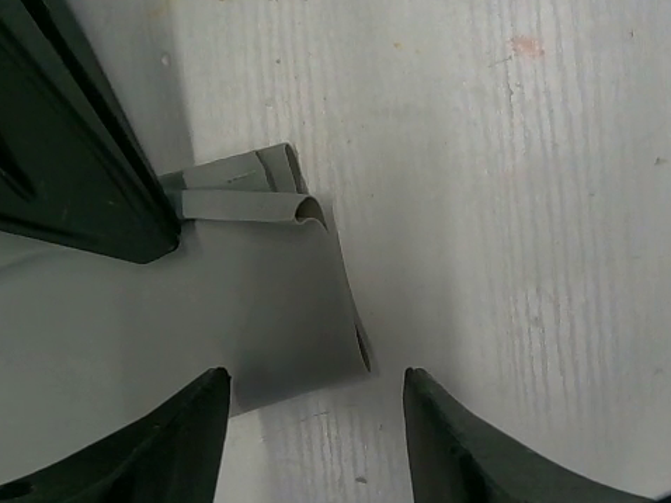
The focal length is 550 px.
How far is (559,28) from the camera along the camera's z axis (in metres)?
0.145

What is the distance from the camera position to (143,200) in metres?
0.142

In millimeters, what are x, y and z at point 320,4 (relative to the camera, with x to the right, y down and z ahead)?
(-4, -67, 154)

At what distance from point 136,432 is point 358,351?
79 millimetres

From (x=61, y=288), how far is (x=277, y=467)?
90mm

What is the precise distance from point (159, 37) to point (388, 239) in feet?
0.288

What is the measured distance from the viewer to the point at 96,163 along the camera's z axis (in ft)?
0.429

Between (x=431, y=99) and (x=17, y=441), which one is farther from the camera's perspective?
(x=17, y=441)

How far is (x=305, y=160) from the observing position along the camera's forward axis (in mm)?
159

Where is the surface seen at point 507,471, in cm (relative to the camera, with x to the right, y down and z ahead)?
(2.6, 3.3, 7.9)

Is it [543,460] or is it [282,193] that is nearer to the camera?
[543,460]

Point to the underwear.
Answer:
(101, 325)

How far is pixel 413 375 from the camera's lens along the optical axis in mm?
136

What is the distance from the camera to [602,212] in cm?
14.8

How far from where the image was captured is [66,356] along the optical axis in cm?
17.9

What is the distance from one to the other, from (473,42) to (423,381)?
3.56 inches

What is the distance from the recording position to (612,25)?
0.469 feet

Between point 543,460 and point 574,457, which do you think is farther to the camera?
point 574,457
